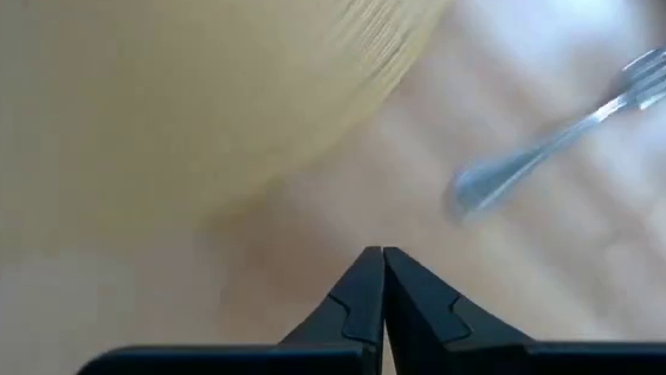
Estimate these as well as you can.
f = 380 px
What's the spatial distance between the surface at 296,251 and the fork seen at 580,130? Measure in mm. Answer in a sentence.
I get 156 millimetres.
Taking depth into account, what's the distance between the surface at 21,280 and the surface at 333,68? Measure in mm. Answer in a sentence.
It comes to 129 millimetres.
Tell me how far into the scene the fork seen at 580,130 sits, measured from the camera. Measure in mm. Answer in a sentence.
It's roughly 190 millimetres from the lens.
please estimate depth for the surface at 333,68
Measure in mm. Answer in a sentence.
That's 155 millimetres.
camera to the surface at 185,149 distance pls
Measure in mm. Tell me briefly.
Around 138 millimetres.
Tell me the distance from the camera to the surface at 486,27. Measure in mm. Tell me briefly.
Around 177 millimetres.
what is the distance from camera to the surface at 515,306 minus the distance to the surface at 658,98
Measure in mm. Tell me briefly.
Close to -33 millimetres.
